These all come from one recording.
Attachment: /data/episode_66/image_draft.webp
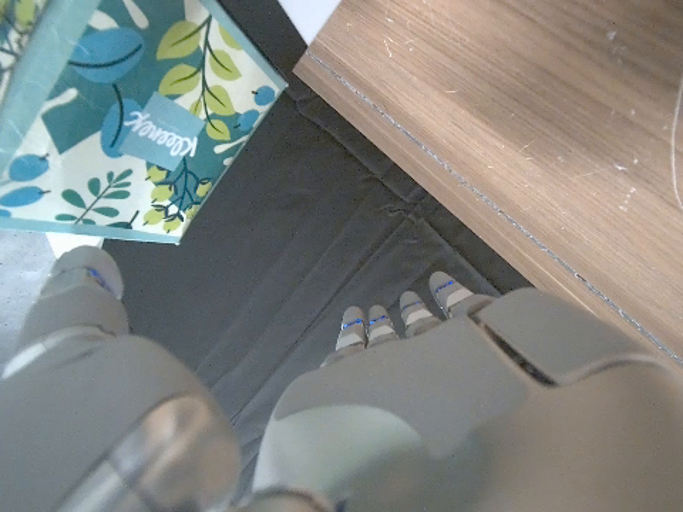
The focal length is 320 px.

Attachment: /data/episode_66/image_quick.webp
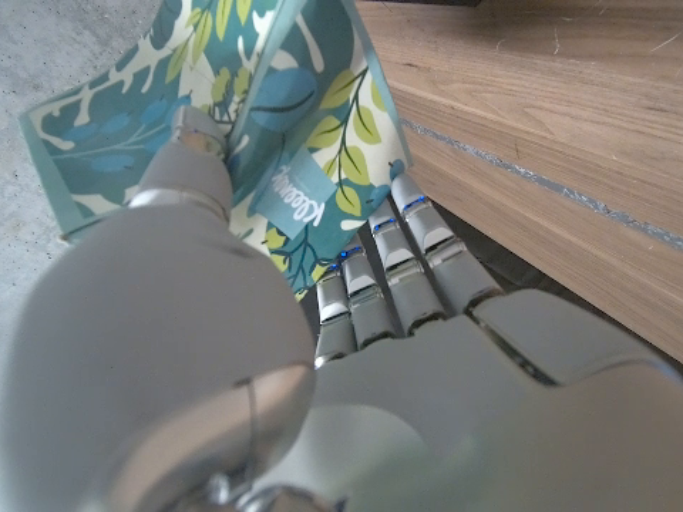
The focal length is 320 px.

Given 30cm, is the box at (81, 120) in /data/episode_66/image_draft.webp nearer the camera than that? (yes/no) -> yes
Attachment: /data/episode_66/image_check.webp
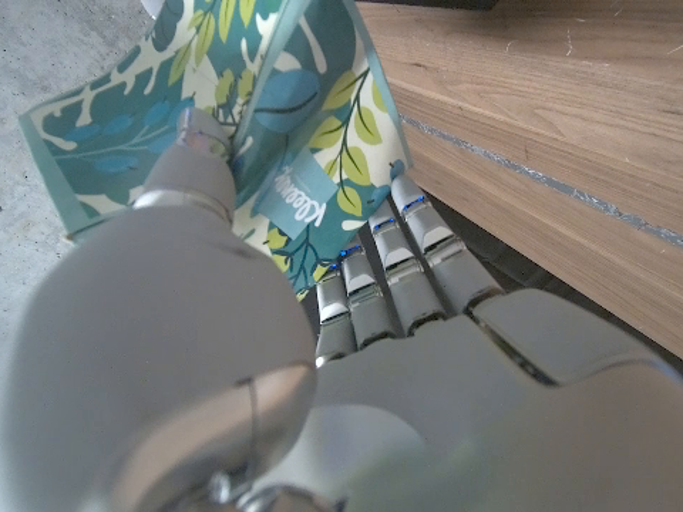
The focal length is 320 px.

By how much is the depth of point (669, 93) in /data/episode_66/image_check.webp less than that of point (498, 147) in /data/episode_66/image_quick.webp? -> 20cm
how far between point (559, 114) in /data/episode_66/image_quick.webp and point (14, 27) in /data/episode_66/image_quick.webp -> ~98cm
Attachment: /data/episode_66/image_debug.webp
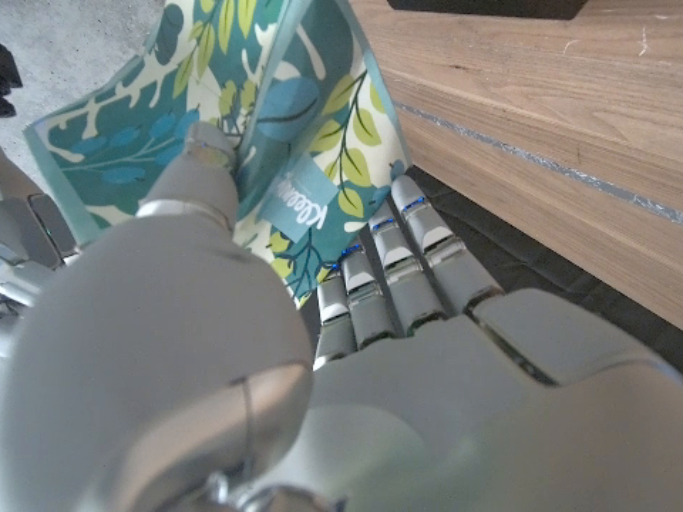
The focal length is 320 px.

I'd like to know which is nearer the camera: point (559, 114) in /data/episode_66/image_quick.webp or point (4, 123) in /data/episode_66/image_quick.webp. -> point (559, 114) in /data/episode_66/image_quick.webp
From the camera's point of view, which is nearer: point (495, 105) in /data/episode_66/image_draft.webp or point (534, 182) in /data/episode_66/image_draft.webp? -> point (495, 105) in /data/episode_66/image_draft.webp
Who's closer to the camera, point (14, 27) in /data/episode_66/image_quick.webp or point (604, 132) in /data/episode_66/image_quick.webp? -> point (604, 132) in /data/episode_66/image_quick.webp
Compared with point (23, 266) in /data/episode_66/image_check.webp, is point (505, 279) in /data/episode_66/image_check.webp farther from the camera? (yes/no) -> no
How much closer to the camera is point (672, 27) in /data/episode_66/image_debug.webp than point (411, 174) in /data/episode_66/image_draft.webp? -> 47cm
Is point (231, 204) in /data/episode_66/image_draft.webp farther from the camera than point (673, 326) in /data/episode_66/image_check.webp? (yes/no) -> yes
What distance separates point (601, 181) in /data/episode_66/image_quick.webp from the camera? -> ~29cm
